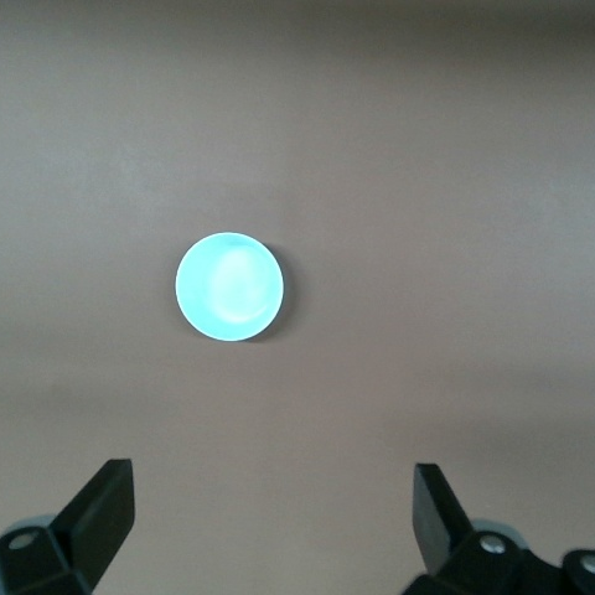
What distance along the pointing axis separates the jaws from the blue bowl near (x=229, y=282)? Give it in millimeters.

Approximately 411 mm.

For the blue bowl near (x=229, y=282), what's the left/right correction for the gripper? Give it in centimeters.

About 7.9 cm to the left, I think.

